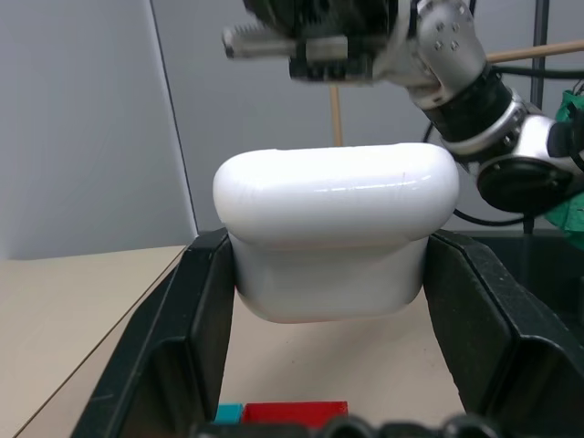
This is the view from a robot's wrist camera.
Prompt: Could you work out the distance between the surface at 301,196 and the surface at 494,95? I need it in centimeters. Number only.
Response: 25.5

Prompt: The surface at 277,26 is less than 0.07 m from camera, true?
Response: no

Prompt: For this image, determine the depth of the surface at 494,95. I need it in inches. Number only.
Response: 10.3

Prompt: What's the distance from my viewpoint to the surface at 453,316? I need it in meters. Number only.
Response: 0.076

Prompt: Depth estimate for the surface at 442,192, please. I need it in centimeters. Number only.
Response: 7.2

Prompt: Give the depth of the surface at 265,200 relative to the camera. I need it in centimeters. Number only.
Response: 7.2

